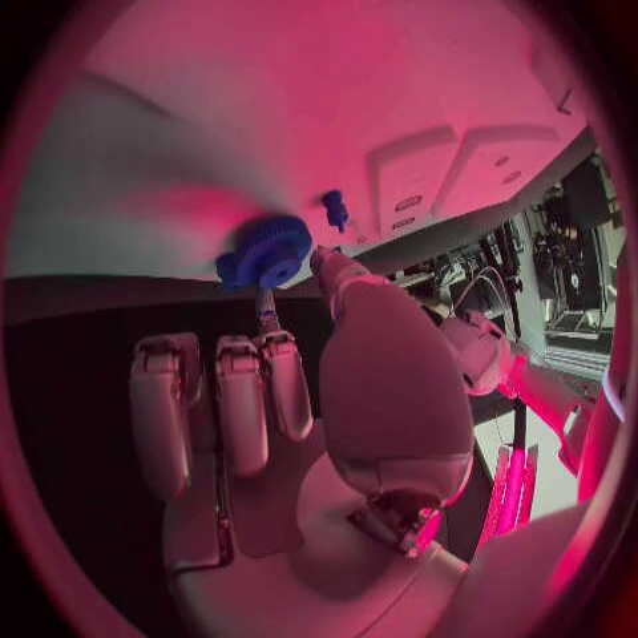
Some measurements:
Along the camera's viewing axis, point 249,153 is 5.9 cm out.
Point 419,189 is at a depth of 10.7 cm.
Relative to the camera, point 406,217 is deeper than point 320,176 by 6.1 cm.
The camera sees point 205,166 at a depth of 5.5 cm.
The picture puts point 350,178 at a depth of 9.4 cm.
The segment joining point 350,178 and point 406,217 has a length of 8.5 cm.
